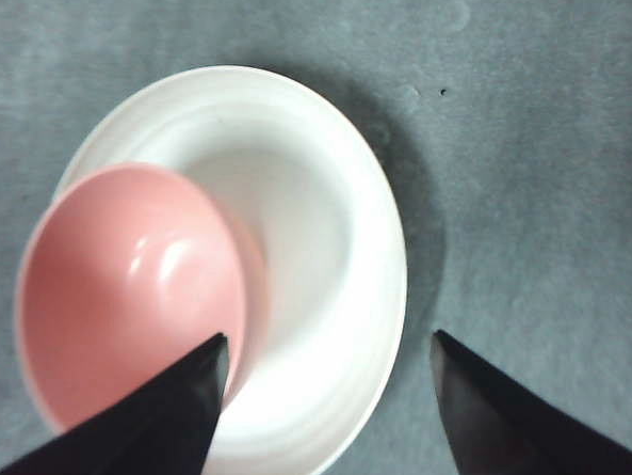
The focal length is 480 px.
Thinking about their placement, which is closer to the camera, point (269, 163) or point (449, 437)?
point (449, 437)

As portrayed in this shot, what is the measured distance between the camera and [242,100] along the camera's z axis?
0.24 meters

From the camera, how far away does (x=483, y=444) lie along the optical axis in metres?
0.09

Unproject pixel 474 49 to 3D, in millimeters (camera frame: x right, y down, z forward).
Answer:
(71, -84, 213)

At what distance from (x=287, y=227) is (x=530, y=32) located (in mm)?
140

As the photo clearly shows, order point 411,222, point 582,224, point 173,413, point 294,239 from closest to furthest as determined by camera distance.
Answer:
point 173,413 → point 582,224 → point 411,222 → point 294,239

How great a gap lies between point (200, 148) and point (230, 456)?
159mm

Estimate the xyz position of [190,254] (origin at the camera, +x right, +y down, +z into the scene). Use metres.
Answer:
(-0.068, 0.009, 0.262)

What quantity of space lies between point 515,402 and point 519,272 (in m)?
0.12

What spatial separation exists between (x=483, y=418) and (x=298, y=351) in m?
0.15

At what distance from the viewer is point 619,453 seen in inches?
2.74

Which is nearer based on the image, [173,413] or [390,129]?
[173,413]

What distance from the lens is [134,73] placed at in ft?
0.94

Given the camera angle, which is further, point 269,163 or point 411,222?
point 269,163

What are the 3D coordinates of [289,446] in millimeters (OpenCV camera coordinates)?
(-12, 95, 221)

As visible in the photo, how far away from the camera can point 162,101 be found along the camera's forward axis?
25.5cm

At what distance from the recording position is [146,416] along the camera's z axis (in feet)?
0.27

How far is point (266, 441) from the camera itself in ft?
0.76

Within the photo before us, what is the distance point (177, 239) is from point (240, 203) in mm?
41

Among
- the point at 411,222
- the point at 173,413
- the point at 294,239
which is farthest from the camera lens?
the point at 294,239

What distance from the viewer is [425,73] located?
221 millimetres

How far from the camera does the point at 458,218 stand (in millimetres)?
210

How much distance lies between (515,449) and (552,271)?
0.14 m
